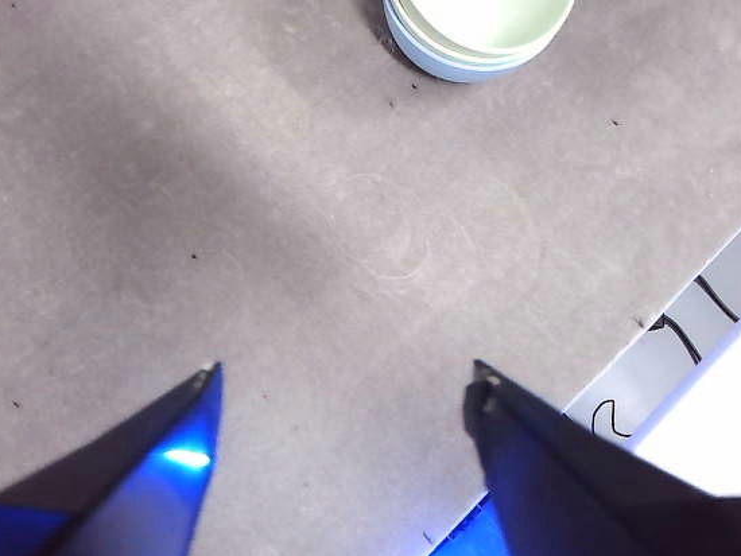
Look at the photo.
Is the blue light at [193, 459] left or right of the robot hand?
=> Left.
